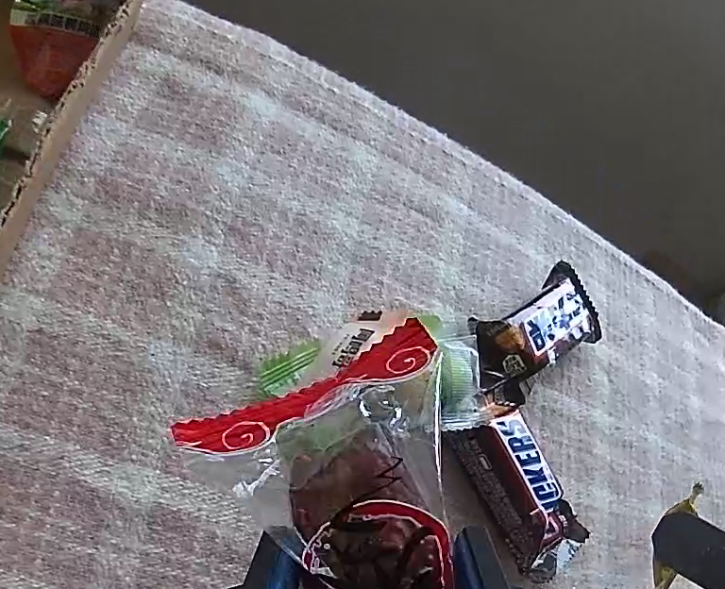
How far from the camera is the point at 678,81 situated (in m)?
0.604

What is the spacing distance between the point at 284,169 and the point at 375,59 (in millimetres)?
495

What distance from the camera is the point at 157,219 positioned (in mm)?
186

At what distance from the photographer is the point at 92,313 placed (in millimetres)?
162

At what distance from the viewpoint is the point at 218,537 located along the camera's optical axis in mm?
153

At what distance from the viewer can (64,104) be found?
0.375ft

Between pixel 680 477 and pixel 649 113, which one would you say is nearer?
pixel 680 477

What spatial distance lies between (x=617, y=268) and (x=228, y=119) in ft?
0.760

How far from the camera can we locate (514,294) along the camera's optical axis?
0.261m

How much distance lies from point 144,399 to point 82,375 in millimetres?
20

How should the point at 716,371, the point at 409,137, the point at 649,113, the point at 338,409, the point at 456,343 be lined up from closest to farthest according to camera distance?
the point at 338,409 → the point at 456,343 → the point at 409,137 → the point at 716,371 → the point at 649,113

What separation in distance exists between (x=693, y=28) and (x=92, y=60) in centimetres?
65.5

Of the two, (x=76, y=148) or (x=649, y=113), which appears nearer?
(x=76, y=148)

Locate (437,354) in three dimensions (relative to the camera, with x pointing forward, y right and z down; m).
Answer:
(0.117, 0.015, 0.012)

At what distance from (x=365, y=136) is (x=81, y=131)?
122 millimetres

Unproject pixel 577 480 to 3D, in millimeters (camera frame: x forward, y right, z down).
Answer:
(233, 95, 80)

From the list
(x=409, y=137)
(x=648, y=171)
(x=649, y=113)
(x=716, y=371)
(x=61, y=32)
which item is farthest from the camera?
(x=648, y=171)

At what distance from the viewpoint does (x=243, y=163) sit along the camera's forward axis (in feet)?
0.698

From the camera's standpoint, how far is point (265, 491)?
0.327ft

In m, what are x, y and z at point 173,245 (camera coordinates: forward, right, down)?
(0.185, -0.062, -0.017)

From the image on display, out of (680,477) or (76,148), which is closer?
(76,148)

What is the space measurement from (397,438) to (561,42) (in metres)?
0.629

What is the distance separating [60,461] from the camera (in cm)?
14.0
